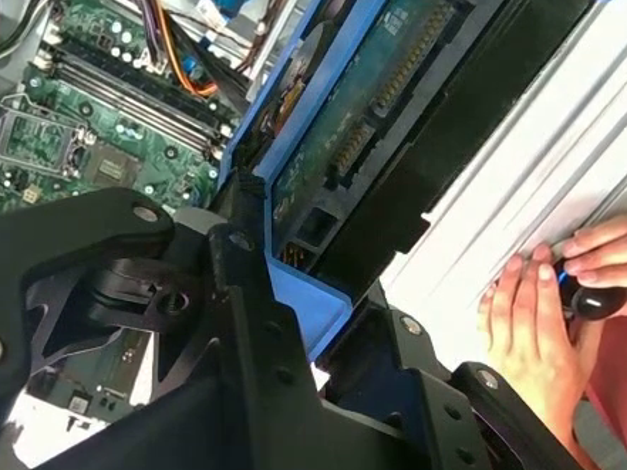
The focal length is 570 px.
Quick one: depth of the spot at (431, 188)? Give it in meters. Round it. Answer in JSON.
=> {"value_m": 0.12}
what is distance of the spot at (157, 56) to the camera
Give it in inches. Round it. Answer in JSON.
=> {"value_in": 16}
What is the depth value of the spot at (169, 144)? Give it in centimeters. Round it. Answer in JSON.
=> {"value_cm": 46}
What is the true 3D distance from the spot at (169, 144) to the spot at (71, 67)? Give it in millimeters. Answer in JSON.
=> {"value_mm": 94}
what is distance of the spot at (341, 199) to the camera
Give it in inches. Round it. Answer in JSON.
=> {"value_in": 5}
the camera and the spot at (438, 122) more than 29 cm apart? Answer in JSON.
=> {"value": false}
